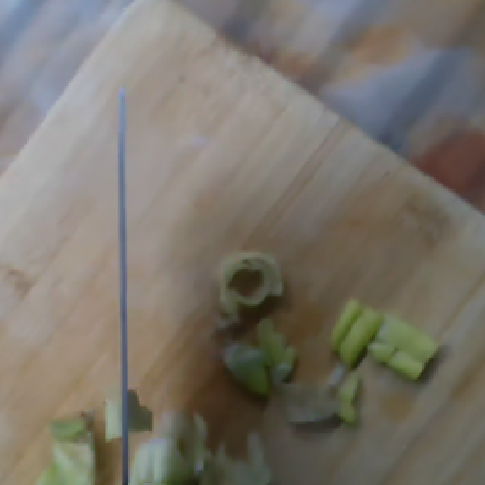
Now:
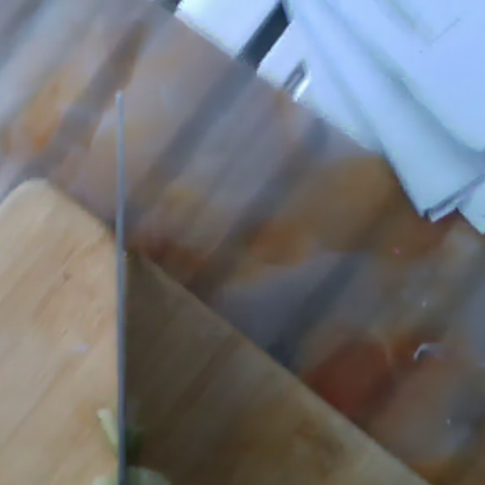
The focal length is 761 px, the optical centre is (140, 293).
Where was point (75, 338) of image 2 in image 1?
[193, 132]
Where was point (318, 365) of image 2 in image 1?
[423, 152]
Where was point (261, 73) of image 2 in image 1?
out of view
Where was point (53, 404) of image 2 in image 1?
[175, 192]
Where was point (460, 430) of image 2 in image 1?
out of view
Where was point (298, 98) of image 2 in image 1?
out of view
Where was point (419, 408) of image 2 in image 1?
out of view
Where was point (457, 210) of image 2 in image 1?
out of view
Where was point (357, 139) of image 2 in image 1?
out of view
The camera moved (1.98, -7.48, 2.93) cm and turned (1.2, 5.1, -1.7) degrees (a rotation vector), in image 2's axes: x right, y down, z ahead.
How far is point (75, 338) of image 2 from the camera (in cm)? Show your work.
Same point in image 1: (193, 132)
Lens distortion: small
With the camera's turn undone = (193, 132) rotated by (-1.2, -5.1, 1.7) degrees = (130, 150)
Disparity in y = 150 - 338 = -188 px
Pixels from centre = 150 - 293 = -143 px
Depth = (focal length × move down - pixels from centre × move ahead) / disparity = (761 × (-7.48) - (-143) × 2.93) / (-188) = (-5692.28 - (-418.99)) / (-188) = -5273.29 / (-188) = 28.0 cm
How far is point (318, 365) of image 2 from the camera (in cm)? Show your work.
Same point in image 1: (423, 152)
Lens distortion: small
With the camera's turn undone = (423, 152) rotated by (-1.2, -5.1, 1.7) degrees = (351, 179)
Disparity in y = 179 - 365 = -186 px
Pixels from centre = 179 - 293 = -114 px
Depth = (focal length × move down - pixels from centre × move ahead) / disparity = (761 × (-7.48) - (-114) × 2.93) / (-186) = (-5692.28 - (-334.02)) / (-186) = -5358.26 / (-186) = 28.8 cm
